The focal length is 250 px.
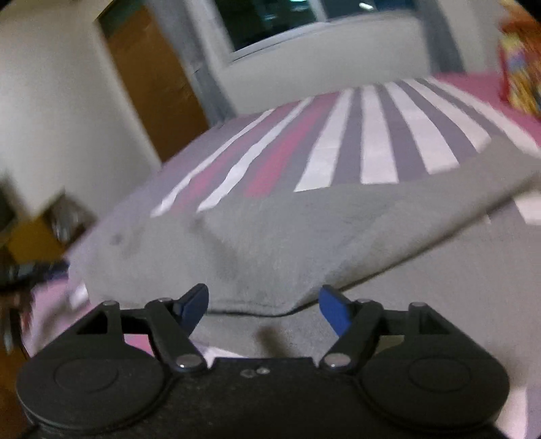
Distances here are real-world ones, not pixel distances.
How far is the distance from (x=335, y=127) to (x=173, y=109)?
6.958 feet

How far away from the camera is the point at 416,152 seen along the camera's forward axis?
0.378 metres

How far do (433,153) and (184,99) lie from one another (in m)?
2.323

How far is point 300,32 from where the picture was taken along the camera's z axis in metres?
1.488

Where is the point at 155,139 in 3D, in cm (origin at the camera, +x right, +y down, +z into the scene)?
(-123.7, -100.5, 250.0)

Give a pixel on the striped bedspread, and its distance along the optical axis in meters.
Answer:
(379, 142), 0.466 meters

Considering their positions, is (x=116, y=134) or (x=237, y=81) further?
(x=116, y=134)

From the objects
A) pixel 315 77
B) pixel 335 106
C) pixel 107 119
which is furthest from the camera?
pixel 107 119

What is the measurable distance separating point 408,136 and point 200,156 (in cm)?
74.8

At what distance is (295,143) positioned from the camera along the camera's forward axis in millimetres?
634

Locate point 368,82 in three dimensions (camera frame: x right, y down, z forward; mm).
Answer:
(786, -1120, 1557)

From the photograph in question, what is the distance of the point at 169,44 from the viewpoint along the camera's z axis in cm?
172.6

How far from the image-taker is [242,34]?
1.621 meters

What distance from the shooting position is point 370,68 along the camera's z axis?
1484 millimetres

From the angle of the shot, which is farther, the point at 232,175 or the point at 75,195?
the point at 75,195

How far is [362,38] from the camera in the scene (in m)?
1.354

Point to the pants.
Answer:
[298, 243]

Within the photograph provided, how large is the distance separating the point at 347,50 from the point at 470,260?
191.6cm

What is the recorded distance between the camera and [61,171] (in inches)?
65.99
